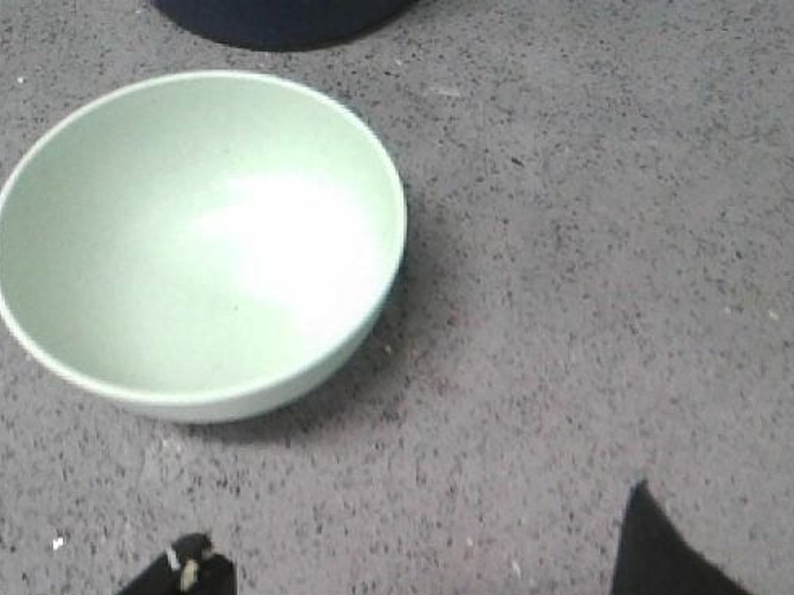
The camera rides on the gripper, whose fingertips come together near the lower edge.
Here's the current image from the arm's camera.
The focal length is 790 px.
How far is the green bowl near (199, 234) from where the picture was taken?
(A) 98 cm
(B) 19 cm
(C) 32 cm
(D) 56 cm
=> (C)
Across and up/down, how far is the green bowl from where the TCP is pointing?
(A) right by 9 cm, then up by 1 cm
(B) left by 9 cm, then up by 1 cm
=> (B)
